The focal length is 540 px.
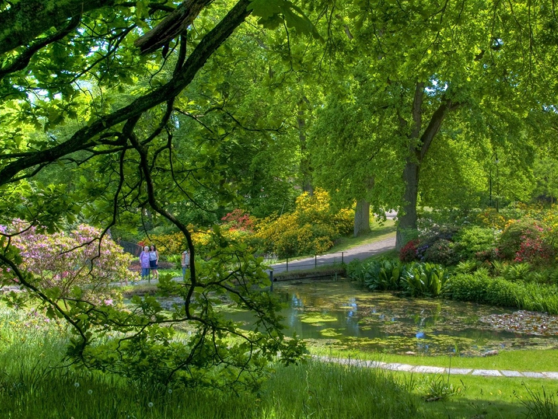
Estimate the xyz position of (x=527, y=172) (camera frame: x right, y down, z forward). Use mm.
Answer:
(9414, -1401, 19905)

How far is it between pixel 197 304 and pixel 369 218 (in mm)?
31012

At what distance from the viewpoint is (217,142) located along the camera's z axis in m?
4.24

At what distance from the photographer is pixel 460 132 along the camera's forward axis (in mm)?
26457

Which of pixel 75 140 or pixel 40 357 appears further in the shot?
pixel 40 357

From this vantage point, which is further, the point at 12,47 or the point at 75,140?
the point at 75,140

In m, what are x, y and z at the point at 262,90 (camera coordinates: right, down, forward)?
(-0.16, -1.17, 5.36)

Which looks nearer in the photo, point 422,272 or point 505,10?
point 505,10

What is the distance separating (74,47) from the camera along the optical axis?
4.51 meters

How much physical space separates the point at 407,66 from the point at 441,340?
6.41 meters

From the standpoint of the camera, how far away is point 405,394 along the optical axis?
498 cm

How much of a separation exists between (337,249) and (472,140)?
1191 cm

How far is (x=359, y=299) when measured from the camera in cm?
1800

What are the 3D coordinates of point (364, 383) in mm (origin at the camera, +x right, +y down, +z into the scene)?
(840, 1715, 5296)

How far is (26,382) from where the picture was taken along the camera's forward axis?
430cm

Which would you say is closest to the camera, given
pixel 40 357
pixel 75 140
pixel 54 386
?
pixel 75 140

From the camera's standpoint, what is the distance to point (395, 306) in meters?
16.3

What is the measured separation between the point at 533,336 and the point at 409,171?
37.7ft

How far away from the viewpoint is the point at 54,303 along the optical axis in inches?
156

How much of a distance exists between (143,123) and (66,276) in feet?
22.2

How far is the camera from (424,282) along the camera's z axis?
1857cm

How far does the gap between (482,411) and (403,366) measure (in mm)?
2802

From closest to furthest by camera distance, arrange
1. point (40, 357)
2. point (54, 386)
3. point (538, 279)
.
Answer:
point (54, 386), point (40, 357), point (538, 279)
